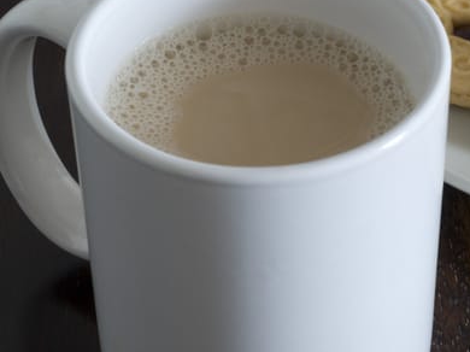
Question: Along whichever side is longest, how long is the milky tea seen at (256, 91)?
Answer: About 7.5 cm

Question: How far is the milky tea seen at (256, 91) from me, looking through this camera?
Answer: About 39.0 cm

